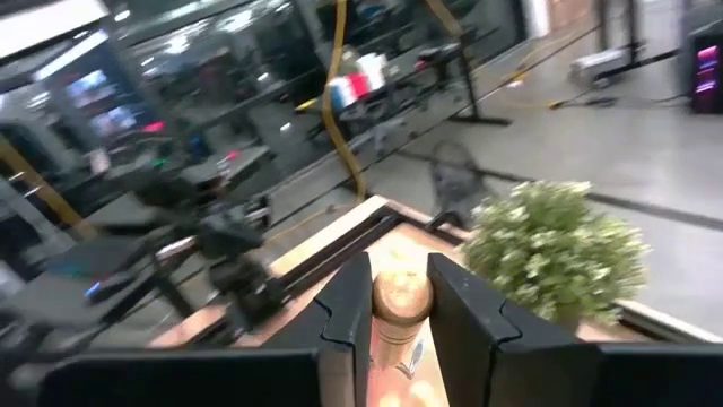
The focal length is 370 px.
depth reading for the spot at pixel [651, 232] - 169 centimeters
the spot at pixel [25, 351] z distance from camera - 56 centimeters
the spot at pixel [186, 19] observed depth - 336 centimeters
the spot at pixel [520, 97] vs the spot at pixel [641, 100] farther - the spot at pixel [520, 97]
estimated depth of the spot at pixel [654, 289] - 145 centimeters
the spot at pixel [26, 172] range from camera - 307 centimeters
